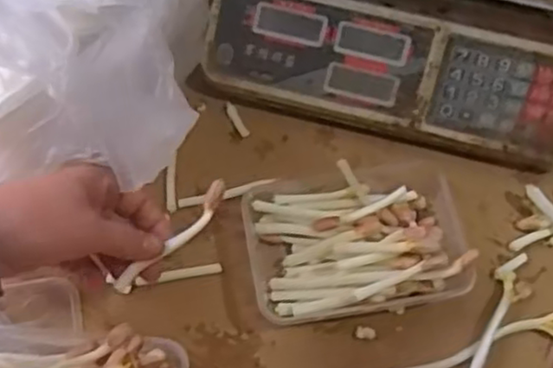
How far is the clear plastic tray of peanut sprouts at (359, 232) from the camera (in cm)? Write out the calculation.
Opposite edges: (247, 250), (476, 252)
Actual span ≈ 18.3 cm
Apparent span = √((476 - 247)² + (252 - 250)²) = 229 px
Focal length ≈ 680 px
Depth = focal length · actual span / apparent span = 680 · 18.3 / 229 = 54.3 cm
